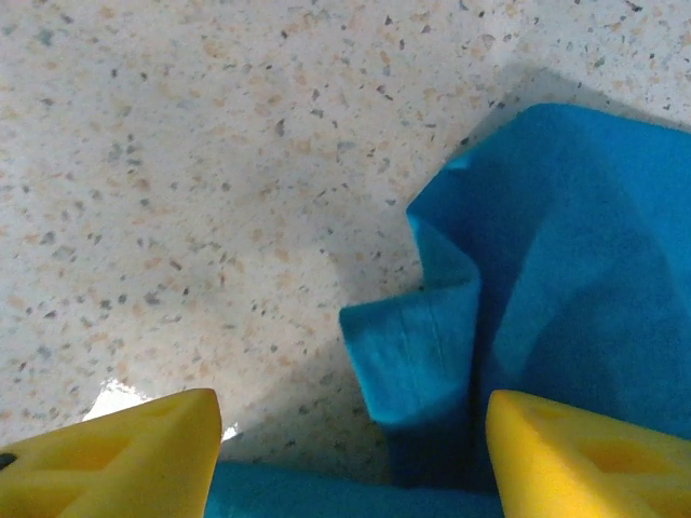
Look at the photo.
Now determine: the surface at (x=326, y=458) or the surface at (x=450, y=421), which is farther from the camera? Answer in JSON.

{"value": "surface at (x=326, y=458)"}

